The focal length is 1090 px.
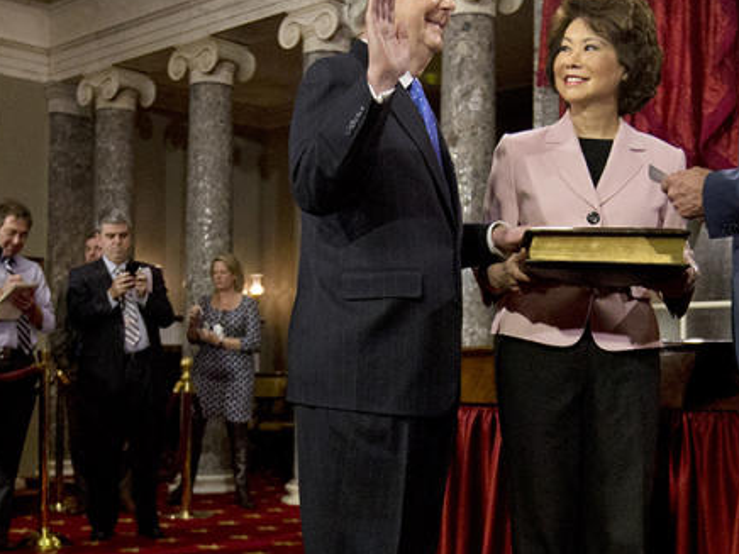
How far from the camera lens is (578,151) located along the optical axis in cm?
246

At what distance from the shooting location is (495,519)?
10.2 ft

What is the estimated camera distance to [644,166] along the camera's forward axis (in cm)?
245

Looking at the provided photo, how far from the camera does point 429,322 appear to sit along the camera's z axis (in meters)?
2.03

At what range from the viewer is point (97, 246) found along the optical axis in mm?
6298

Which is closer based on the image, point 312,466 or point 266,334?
point 312,466

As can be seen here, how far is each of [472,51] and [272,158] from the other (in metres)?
6.61

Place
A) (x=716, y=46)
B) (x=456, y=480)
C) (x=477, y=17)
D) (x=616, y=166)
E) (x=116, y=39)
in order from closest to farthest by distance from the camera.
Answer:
1. (x=616, y=166)
2. (x=456, y=480)
3. (x=716, y=46)
4. (x=477, y=17)
5. (x=116, y=39)

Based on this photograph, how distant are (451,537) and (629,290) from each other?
1.20m

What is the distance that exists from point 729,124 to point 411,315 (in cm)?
399

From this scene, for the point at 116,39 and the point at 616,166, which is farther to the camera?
the point at 116,39

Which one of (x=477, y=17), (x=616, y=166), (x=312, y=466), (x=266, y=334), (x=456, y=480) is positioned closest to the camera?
(x=312, y=466)

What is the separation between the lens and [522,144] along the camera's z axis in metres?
2.49

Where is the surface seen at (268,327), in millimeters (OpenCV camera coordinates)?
(-1213, 615, 12958)

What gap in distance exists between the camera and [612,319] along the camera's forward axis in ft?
7.65

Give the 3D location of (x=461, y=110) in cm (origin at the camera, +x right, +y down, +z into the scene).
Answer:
(58, -105, 710)

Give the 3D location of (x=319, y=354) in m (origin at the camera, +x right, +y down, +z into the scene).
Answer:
(-0.09, 0.15, 2.03)

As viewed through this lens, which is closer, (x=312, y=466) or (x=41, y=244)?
(x=312, y=466)

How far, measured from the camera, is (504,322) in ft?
7.90

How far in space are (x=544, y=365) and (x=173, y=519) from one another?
15.3 feet

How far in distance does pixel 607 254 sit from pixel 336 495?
680 millimetres

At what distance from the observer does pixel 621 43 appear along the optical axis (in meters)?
2.47

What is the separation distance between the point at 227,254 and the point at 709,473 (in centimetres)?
554
